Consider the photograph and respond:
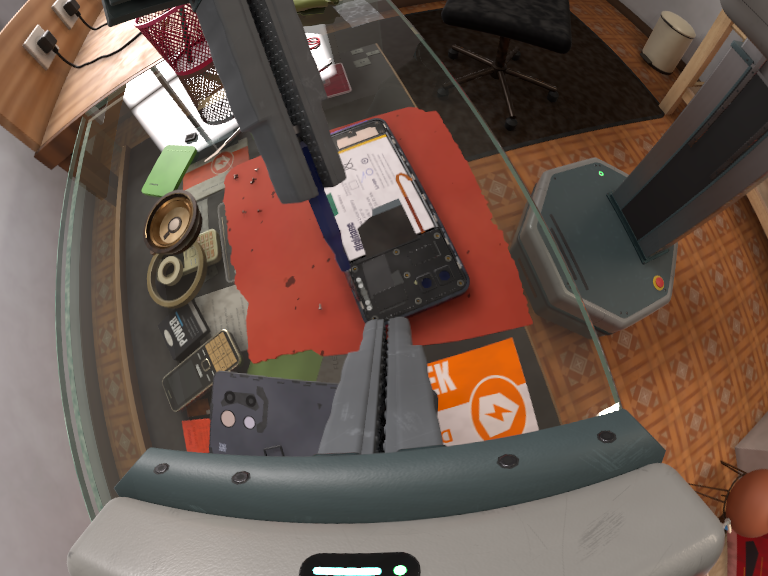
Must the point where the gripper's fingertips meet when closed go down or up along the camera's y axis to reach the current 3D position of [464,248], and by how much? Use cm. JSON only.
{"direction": "up", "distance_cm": 5.7}

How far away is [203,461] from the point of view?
0.072 m

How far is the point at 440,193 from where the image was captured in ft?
0.835

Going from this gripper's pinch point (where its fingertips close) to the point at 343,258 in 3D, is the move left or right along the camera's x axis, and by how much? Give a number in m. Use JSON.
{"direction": "left", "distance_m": 0.026}

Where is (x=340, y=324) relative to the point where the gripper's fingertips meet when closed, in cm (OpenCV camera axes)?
(-3.2, -0.5, 2.8)

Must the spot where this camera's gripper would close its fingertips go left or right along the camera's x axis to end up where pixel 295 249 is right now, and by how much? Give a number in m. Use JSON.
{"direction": "left", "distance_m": 0.068}

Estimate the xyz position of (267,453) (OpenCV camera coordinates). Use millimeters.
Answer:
(-81, 114, 216)

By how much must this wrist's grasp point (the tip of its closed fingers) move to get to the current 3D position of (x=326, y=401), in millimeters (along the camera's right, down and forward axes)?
(-41, 46, 17)

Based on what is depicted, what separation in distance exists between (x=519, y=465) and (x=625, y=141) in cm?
181.8

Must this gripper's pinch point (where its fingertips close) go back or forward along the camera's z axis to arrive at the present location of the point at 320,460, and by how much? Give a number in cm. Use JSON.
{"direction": "back", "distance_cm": 13.4}

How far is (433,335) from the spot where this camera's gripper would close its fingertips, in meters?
0.036

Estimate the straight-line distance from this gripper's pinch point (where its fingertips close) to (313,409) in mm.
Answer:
74

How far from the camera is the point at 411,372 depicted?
0.133 meters

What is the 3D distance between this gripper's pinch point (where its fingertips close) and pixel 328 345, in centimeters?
4.8

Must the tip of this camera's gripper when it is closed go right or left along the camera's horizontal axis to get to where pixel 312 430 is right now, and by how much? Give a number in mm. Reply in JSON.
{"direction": "left", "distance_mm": 51}

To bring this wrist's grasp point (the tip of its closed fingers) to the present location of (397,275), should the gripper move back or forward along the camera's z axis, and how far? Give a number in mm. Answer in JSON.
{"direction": "forward", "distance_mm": 27}

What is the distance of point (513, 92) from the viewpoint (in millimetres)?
1397

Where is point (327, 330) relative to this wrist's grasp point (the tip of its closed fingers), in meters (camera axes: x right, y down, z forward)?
(-0.041, -0.001, 0.028)

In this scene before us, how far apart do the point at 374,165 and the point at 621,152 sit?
1.593m

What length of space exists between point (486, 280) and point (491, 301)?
15 millimetres
